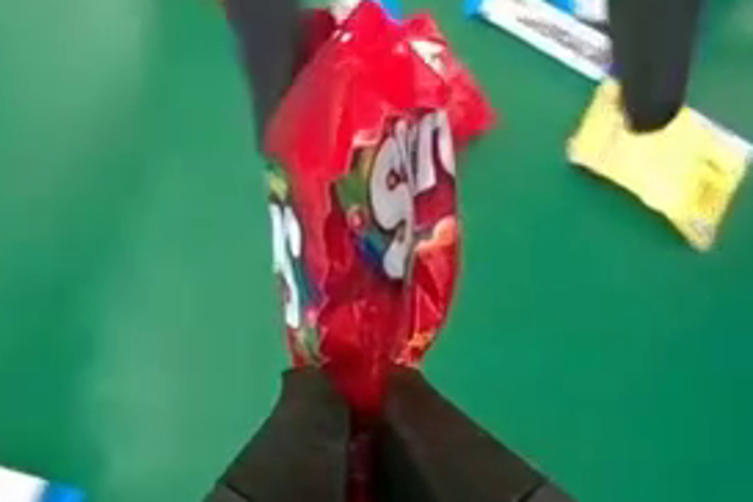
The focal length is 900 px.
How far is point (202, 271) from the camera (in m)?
0.347
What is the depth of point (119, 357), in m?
0.321
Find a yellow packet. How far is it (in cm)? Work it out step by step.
Location: (677, 166)
Edge pixels: (585, 115), (730, 200)
Span in pixels = sqrt((730 - 585)^2 + (200 - 115)^2) = 168 px
True span ≈ 8.6 cm
Depth = focal length * true span / span in pixels = 900 * 8.6 / 168 = 46.1 cm
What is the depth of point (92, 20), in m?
0.392
